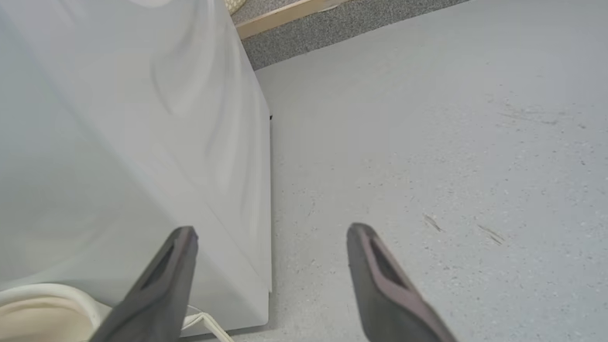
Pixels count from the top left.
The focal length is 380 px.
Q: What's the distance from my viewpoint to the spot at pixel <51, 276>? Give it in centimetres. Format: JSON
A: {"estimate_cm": 33.4}
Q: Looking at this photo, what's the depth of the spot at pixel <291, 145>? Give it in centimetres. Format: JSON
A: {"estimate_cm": 69.4}
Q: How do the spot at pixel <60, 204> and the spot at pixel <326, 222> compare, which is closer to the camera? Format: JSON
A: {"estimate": "spot at pixel <60, 204>"}
